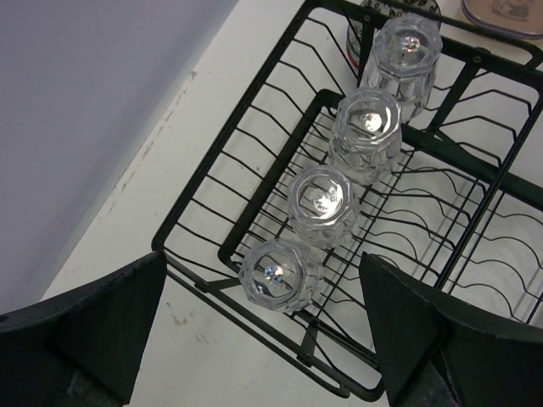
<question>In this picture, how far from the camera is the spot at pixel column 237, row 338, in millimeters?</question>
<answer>~496 millimeters</answer>
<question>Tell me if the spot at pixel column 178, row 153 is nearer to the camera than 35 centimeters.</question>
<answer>no</answer>
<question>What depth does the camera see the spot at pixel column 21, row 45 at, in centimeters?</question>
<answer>~36.2 centimeters</answer>
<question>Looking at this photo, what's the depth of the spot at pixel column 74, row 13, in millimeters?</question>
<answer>~388 millimeters</answer>
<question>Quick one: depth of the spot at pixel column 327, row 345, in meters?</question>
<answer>~0.470 meters</answer>
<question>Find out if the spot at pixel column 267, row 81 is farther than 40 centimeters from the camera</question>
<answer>yes</answer>
